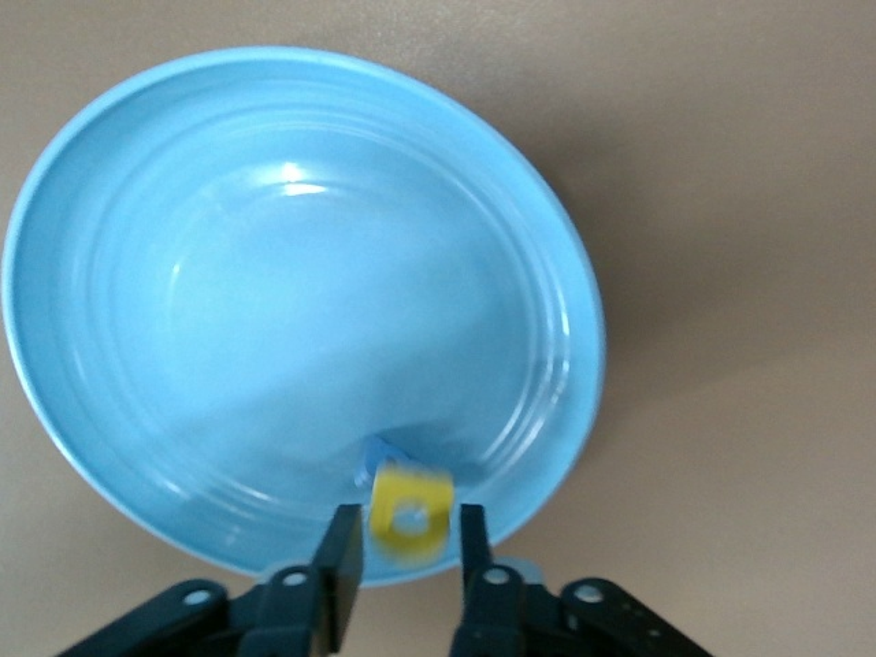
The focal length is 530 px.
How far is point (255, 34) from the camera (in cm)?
15.9
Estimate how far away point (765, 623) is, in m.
0.256
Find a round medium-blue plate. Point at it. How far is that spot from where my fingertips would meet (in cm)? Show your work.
Where the fingertips would meet: pixel (409, 535), depth ~ 16.4 cm
Round medium-blue plate: pixel (123, 232), depth ~ 17.8 cm
Forward = object depth - fingertip depth = 17.8 - 16.4 = 1.4 cm
Right of the fingertips ~ -9.7 cm
Down from the fingertips ~ -9.7 cm
Straight-line distance = sqrt(forward**2 + right**2 + down**2) = sqrt(1.4**2 + (-9.7)**2 + (-9.7)**2) = 13.8 cm
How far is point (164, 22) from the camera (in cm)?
15.7
